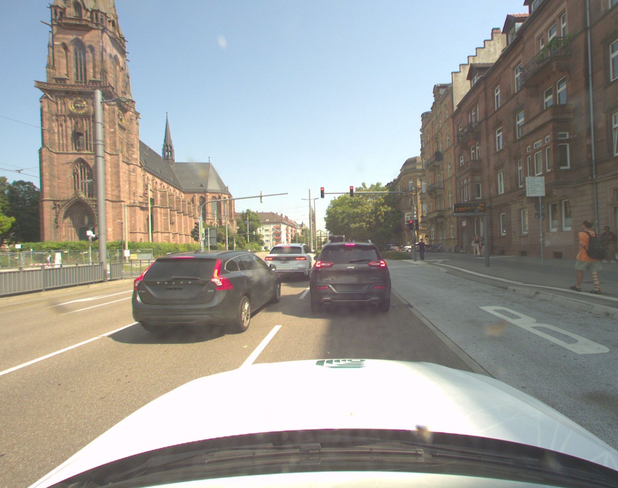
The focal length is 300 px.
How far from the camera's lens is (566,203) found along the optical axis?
16.7m

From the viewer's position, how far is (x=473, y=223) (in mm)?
28957

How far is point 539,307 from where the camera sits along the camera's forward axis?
5.93m

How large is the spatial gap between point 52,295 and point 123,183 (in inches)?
2541

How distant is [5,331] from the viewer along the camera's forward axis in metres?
6.81

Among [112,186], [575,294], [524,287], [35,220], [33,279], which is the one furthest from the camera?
[35,220]

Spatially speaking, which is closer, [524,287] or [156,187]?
[524,287]

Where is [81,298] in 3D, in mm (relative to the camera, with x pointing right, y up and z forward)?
(-8072, -1951, 11731)

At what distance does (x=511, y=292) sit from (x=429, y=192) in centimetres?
3550

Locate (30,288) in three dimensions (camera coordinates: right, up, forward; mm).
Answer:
(-9598, -1519, 11537)

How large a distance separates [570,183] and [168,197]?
261ft

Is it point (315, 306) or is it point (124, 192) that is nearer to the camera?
point (315, 306)

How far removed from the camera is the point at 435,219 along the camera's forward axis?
128ft

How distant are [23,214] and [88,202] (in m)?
24.0

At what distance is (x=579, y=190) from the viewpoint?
15.3m

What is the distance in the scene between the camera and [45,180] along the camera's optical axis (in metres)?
59.6

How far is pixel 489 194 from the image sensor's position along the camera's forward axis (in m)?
25.4

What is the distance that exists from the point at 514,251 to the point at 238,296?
79.2ft

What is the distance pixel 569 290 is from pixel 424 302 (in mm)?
3485

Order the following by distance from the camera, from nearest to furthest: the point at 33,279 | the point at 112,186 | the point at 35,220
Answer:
the point at 33,279 < the point at 112,186 < the point at 35,220

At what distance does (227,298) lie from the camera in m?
5.02

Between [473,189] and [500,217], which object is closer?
[500,217]

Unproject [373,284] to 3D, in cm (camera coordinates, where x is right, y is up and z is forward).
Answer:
(140, -84, 628)
